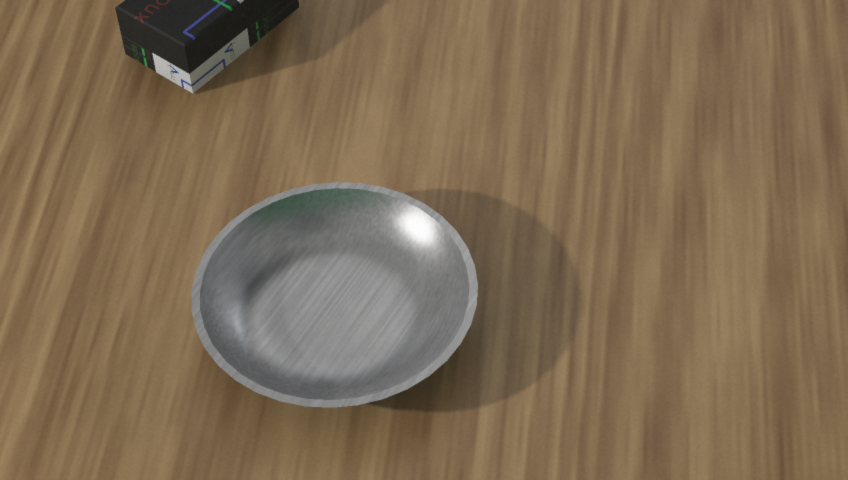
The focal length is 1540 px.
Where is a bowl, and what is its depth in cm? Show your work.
Position in the image: (334, 294)
Edge pixels: (192, 307), (476, 281)
Size in the image = sqrt((476 - 192)^2 + (307 - 281)^2) = 285 px
True size: about 9.9 cm
Depth = focal length * true size / size in the image = 1540 * 9.9 / 285 = 53.5 cm
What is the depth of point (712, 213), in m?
0.58
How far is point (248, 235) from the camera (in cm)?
56.0
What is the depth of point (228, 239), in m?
0.56
